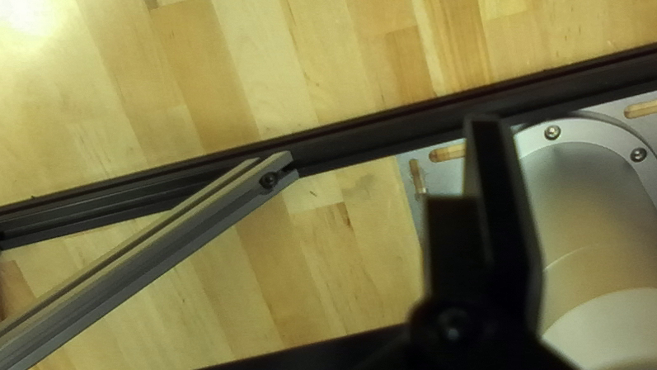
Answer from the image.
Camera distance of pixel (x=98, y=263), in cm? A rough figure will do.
44 centimetres
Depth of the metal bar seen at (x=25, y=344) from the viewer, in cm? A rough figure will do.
40 centimetres
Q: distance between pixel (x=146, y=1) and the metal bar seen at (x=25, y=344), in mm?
192 millimetres
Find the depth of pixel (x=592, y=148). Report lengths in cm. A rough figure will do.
49 centimetres
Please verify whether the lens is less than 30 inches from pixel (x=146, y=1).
yep
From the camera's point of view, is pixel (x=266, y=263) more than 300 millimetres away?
yep
